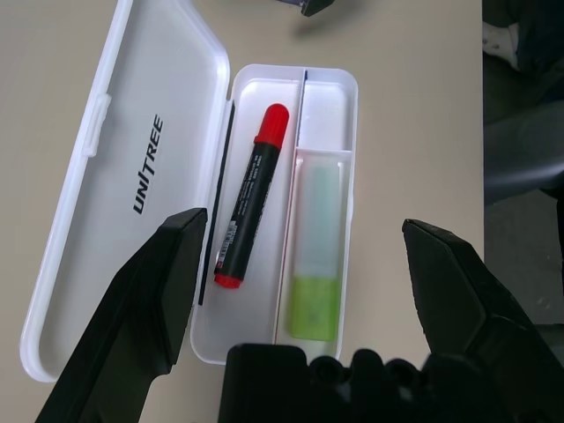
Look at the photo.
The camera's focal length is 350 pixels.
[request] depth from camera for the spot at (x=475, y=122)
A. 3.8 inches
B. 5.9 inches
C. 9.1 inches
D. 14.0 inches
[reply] C
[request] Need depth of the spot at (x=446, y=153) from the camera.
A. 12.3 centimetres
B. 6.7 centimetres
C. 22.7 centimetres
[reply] C
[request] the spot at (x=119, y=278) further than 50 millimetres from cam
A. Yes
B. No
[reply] A
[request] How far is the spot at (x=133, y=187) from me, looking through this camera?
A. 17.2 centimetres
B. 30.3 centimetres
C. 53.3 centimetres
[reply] A
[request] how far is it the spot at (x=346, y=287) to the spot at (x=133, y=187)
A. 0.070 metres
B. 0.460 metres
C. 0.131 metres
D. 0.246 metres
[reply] C
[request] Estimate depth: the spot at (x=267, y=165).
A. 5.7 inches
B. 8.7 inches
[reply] B
